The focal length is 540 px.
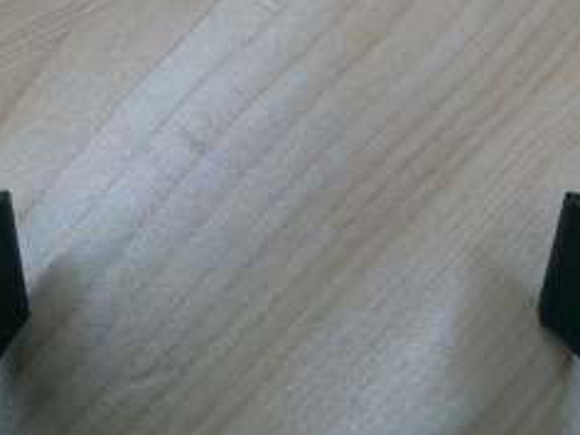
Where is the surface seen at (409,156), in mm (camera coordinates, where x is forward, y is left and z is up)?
(112, -24, 13)

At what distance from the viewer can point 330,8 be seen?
0.126m

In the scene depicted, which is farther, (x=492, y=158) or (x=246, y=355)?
(x=492, y=158)

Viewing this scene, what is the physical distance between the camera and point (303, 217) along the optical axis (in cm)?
10.4

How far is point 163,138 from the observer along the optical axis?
108 millimetres

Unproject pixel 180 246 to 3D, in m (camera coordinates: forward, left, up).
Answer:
(0.100, 0.021, -0.006)

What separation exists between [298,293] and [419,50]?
64mm

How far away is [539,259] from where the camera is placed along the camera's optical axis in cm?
10.6

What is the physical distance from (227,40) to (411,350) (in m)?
0.076

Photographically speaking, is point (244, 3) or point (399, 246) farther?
point (244, 3)

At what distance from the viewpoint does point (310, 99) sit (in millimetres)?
115

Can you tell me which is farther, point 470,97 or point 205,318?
point 470,97

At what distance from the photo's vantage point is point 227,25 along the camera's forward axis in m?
0.121

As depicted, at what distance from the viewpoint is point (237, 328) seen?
0.311ft

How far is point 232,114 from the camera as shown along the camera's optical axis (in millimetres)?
112

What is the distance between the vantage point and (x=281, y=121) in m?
0.112

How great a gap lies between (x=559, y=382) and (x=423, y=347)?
0.077 feet

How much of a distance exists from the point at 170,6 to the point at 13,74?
3.9 cm

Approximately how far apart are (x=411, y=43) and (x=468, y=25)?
0.049ft

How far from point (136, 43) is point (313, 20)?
41mm

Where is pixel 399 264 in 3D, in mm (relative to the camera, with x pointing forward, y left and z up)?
(102, -20, -9)
